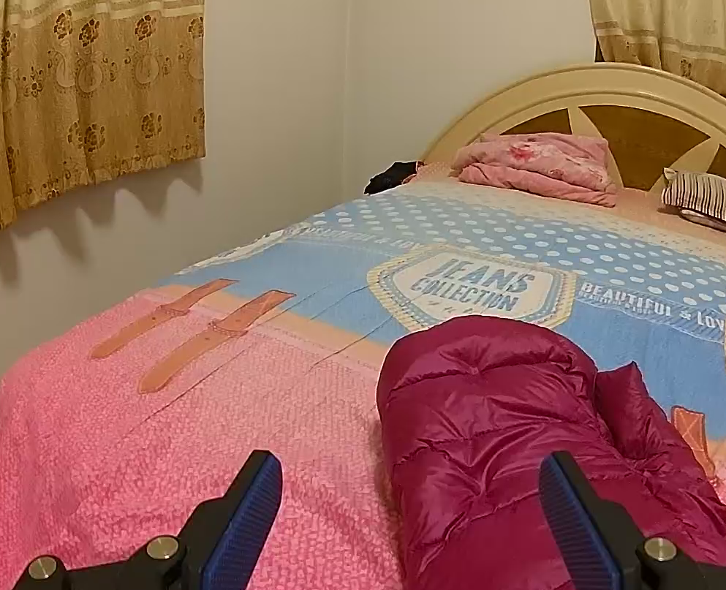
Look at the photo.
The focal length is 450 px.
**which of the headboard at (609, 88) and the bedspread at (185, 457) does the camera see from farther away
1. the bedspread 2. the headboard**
2. the headboard

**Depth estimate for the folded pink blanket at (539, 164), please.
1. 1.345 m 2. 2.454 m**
1. 1.345 m

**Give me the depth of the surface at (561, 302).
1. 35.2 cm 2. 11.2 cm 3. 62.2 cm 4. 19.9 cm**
3. 62.2 cm

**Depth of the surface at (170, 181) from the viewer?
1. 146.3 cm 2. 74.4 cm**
1. 146.3 cm

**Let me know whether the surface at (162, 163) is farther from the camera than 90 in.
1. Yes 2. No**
2. No

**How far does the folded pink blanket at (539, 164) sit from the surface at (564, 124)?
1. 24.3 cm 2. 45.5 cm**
2. 45.5 cm

